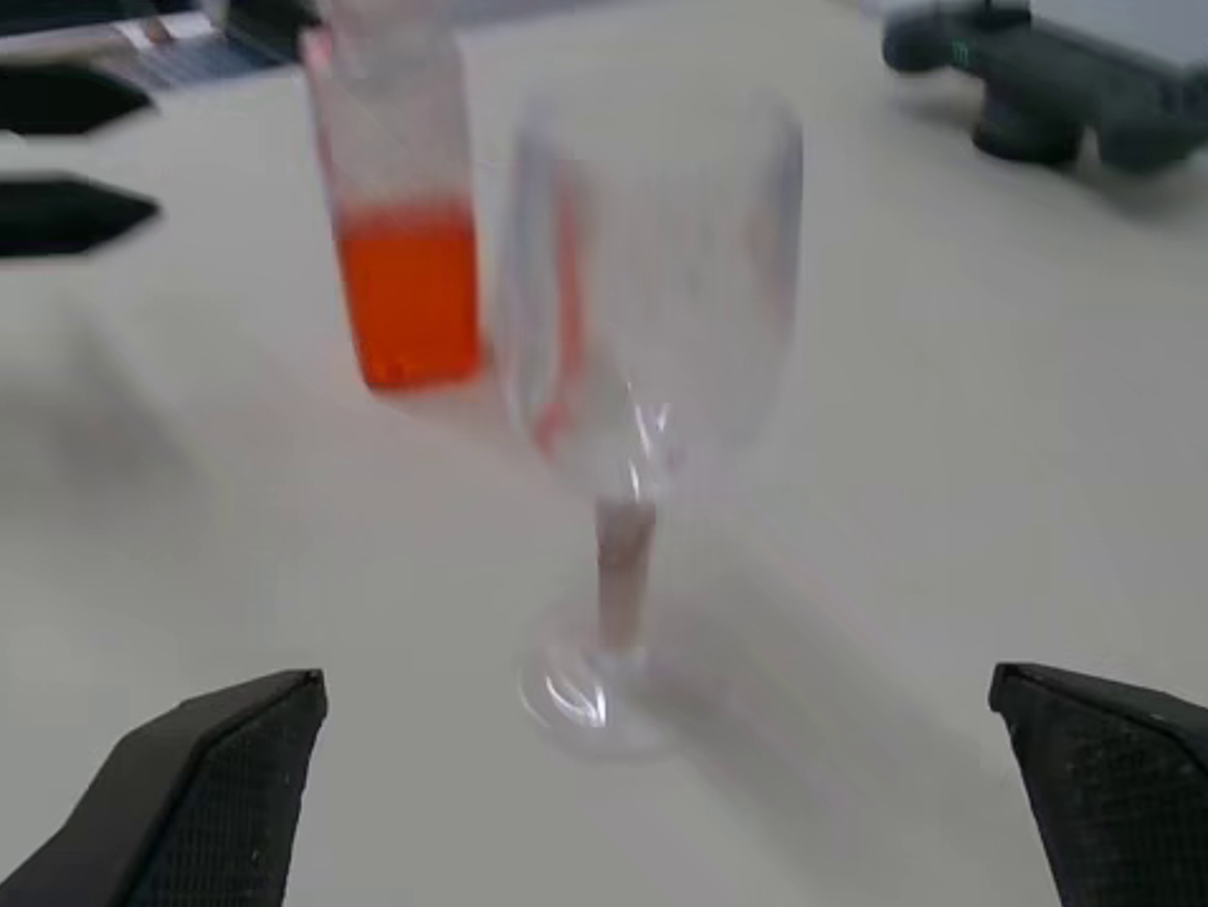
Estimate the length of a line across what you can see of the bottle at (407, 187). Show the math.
True size ~ 5.8 cm
Opposite edges: (330, 200), (470, 177)
Apparent size = sqrt((470 - 330)**2 + (200 - 177)**2) = 142 px
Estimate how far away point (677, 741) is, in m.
0.305
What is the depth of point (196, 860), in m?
0.070
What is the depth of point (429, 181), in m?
0.394
